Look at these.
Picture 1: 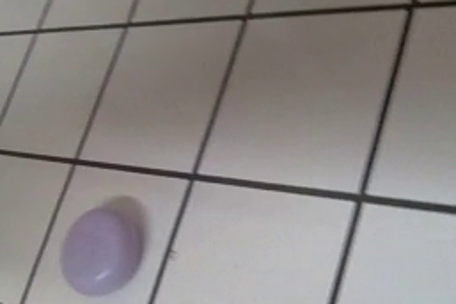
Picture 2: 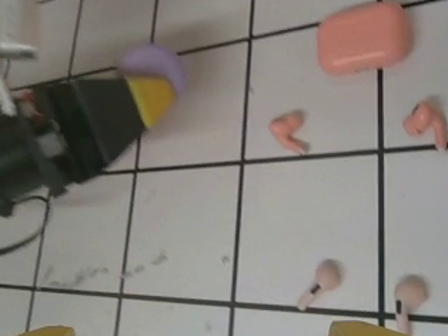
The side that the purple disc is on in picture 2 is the left.
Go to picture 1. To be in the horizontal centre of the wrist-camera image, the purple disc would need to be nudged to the right.
